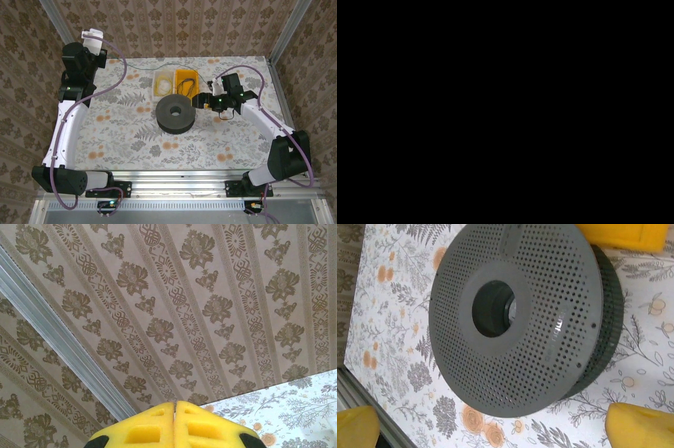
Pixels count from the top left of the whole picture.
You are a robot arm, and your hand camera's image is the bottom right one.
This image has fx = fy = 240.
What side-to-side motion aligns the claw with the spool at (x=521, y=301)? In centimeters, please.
2.7 to the right
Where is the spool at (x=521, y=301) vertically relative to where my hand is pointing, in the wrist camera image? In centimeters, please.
0.4 up
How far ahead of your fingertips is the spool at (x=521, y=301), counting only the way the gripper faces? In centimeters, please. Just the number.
12.5
